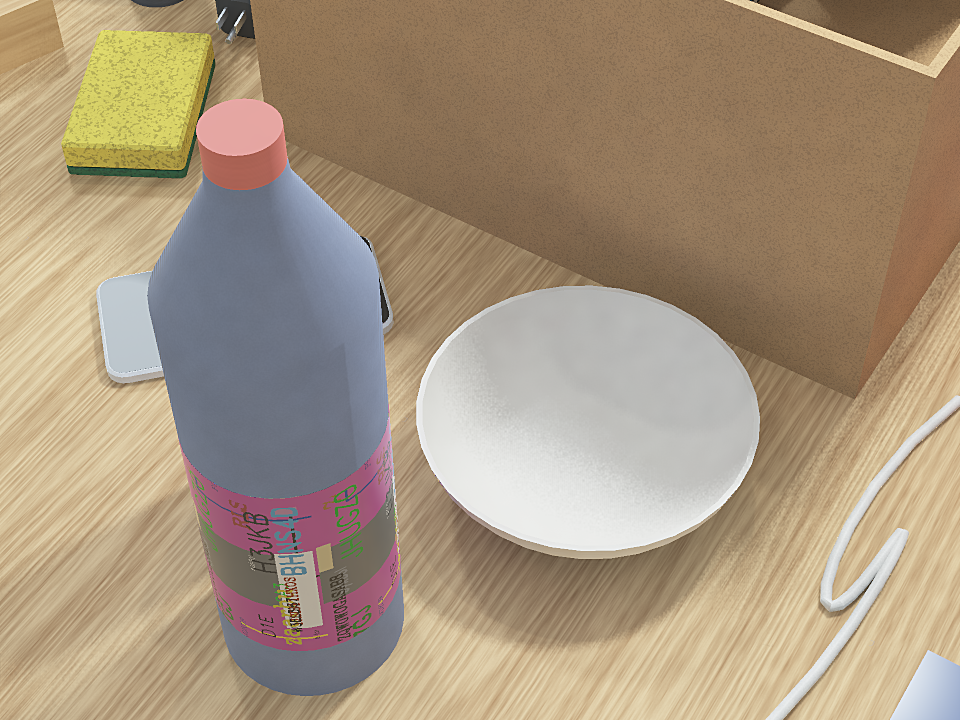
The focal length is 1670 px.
Please tell me the depth of the charger at (235, 19) as seen from the camera. Give it in inches. Answer in JSON. Answer: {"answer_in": 43.2}
Between the bowl at (587, 421) and the bottle at (281, 411), which is at greater depth? Answer in JSON. Answer: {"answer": "bowl"}
Now determine: point (650, 486) or point (117, 164), which is farther from the camera? Answer in JSON. Answer: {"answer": "point (117, 164)"}
What's the length of the vector from the bowl at (587, 421) to point (650, 486)? Give it in inches. Answer in JSON. Answer: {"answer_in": 2.1}
Point (745, 136) is how far from the camera? Give it in inches. Answer in JSON. Answer: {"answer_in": 32.3}
How far apart are the bottle at (281, 411) and point (117, 164) in real space, point to point? Give it in inches. Answer in JSON. Answer: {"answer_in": 17.1}
does point (97, 241) exceed 20 in in distance from the camera
Answer in JSON. Answer: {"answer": true}
